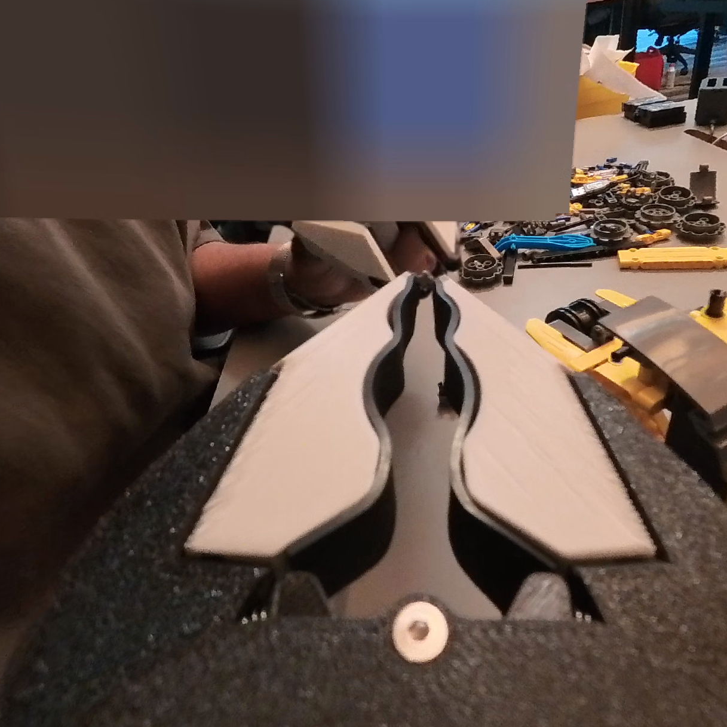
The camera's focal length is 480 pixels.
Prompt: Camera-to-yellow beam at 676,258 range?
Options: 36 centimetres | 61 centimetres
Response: 36 centimetres

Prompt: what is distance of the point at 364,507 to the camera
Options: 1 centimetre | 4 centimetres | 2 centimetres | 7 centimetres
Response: 7 centimetres

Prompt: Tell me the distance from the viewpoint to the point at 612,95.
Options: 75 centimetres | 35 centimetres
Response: 75 centimetres

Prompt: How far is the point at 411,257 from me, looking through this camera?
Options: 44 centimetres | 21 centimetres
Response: 21 centimetres

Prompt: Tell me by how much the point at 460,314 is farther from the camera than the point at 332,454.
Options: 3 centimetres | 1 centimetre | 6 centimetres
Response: 3 centimetres

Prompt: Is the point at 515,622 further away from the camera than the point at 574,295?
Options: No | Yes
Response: No

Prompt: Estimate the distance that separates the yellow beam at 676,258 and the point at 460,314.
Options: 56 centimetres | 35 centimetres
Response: 35 centimetres

